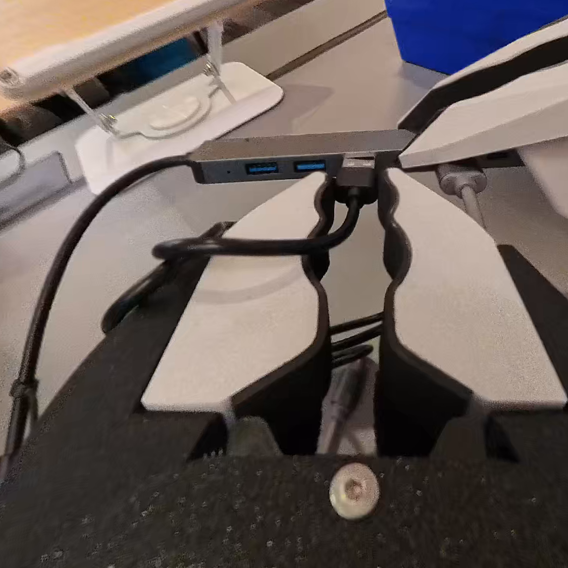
Guess how far the spot at (544, 83) is from the lens.
A. 62mm
B. 103mm

B. 103mm

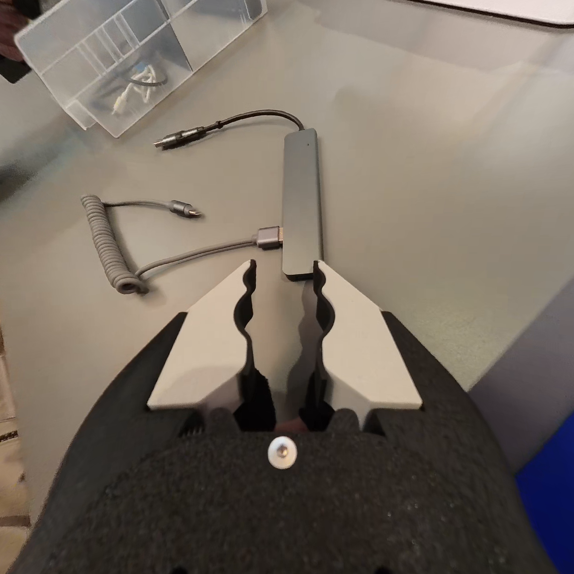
Guess how far the spot at (477, 235) is from the lens.
A. 149mm
B. 251mm

A. 149mm

